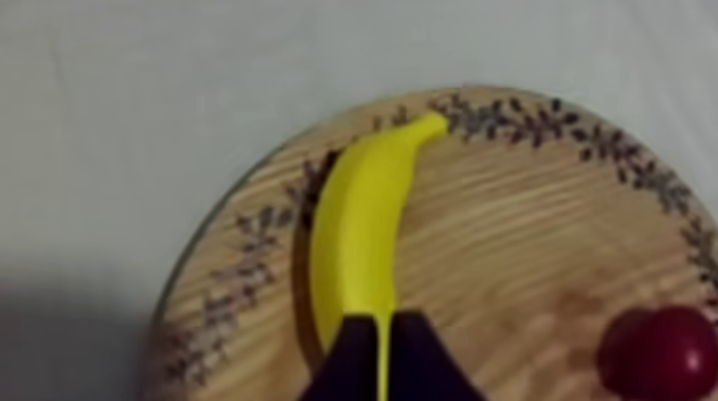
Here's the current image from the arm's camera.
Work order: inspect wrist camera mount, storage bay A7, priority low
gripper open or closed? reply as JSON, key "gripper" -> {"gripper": "closed"}
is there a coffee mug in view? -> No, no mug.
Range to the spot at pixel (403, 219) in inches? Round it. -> 13 in.
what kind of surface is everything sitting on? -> A round wood-look board with a leafy pattern around its rim, lying on a pale surface.
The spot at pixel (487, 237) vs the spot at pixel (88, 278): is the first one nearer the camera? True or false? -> False.
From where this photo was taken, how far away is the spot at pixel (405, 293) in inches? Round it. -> 13 in.
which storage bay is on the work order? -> The work order lists storage bay A7.
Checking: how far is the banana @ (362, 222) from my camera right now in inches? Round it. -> 12 in.
